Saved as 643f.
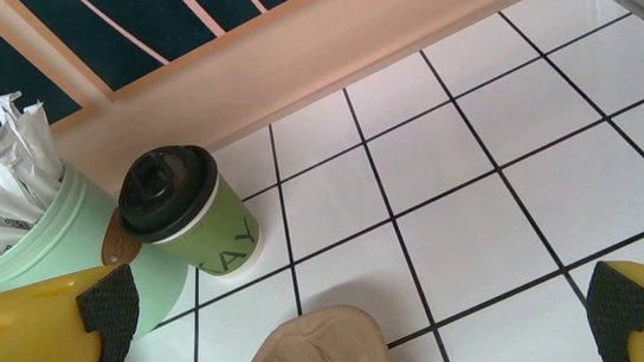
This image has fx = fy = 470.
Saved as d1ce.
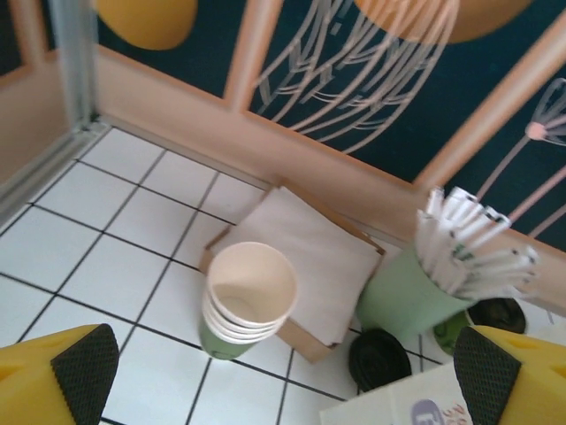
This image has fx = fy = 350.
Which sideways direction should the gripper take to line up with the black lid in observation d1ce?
right
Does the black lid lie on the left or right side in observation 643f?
left
